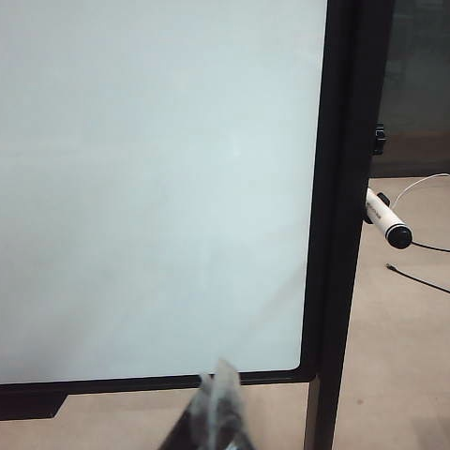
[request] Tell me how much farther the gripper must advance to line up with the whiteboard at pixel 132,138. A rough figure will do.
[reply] 21 centimetres
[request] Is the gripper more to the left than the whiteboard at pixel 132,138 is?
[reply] no
